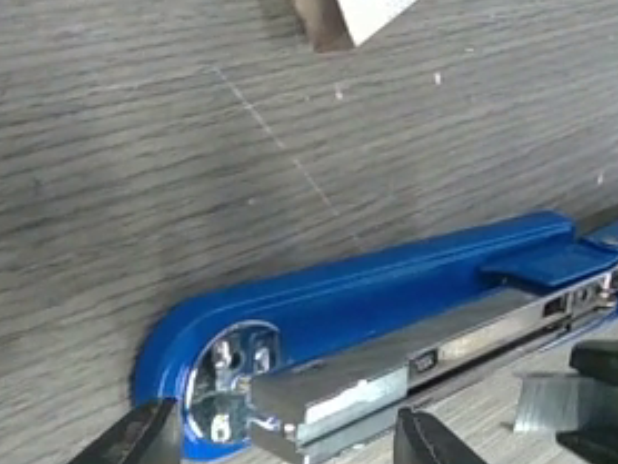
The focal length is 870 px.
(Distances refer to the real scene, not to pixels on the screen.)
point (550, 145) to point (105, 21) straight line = 15.2 cm
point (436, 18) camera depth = 21.7 cm
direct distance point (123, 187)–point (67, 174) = 1.2 cm
